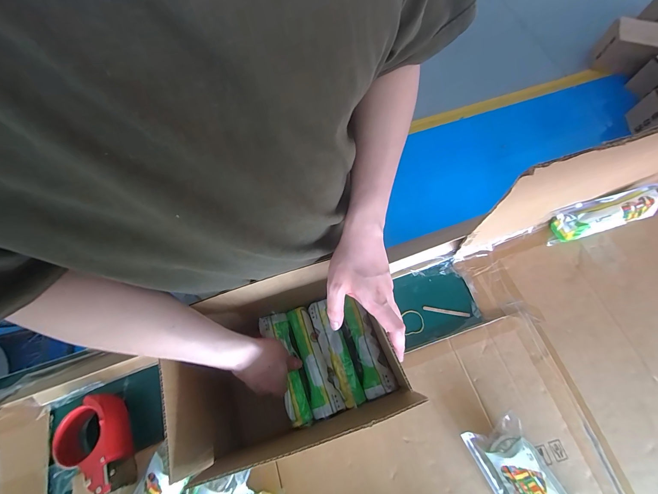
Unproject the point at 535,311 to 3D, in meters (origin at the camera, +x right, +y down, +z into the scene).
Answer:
(0.363, 0.113, 0.511)

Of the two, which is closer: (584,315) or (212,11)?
(212,11)

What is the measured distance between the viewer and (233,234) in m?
0.233

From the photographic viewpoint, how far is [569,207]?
1.704 feet

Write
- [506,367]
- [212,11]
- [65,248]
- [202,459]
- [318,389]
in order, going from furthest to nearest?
1. [506,367]
2. [318,389]
3. [202,459]
4. [65,248]
5. [212,11]

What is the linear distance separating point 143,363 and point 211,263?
368mm

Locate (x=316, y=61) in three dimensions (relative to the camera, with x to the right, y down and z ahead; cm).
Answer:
(-0.7, -10.9, 17.0)

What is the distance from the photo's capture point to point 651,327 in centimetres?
48.6

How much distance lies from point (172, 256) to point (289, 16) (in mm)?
188

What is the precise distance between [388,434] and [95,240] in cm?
47.5

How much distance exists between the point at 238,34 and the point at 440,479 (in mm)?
582

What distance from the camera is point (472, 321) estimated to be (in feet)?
1.711

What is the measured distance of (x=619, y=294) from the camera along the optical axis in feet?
1.698

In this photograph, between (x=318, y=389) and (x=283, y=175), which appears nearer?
(x=283, y=175)

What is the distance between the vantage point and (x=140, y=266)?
234 millimetres

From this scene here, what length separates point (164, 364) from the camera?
33.6 centimetres

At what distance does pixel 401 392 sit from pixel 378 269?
199 mm

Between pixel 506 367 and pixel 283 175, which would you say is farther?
pixel 506 367

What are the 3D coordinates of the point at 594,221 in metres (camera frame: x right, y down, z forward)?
(0.465, -0.044, 0.509)

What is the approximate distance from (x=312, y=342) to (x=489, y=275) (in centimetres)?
34.5

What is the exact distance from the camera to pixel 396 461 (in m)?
0.448

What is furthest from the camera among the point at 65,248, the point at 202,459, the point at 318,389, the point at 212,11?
the point at 318,389

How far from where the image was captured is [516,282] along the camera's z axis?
1.744 ft
